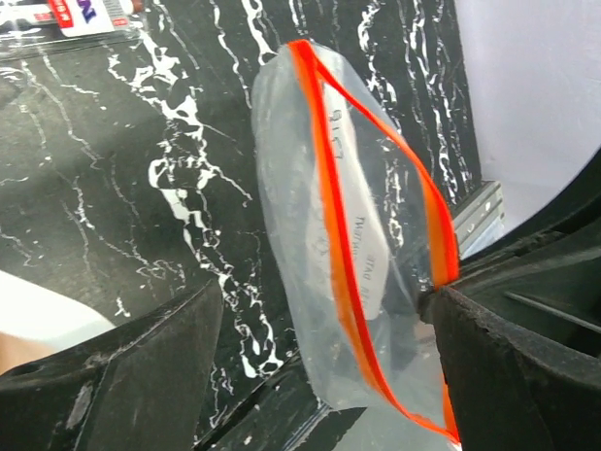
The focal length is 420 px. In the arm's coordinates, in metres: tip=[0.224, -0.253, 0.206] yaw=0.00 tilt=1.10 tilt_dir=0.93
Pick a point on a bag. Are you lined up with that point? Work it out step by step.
Bag: at (356, 213)
Going straight down, the gripper lands at: (106, 251)
Offset right in the image: about 0.008 m
Offset up in the image: about 0.027 m
Image right, in the arm's axes = (cos(yaw), sin(yaw)) = (cos(0.00), sin(0.00)) = (1.000, 0.000)
Image up, in the arm's axes = (-sin(yaw), cos(yaw)) = (0.000, 1.000)
Move = offset right * image right + offset up * image up = 0.008 * (1.000, 0.000) + 0.027 * (0.000, 1.000) = (0.008, 0.027) m
Goal = tip + move = (0.224, -0.253) + (0.008, 0.027) = (0.232, -0.226) m
Distance to move = sqrt(0.008^2 + 0.027^2) = 0.028 m
Lined up (within 0.02 m)? 0.028 >= 0.02, so no
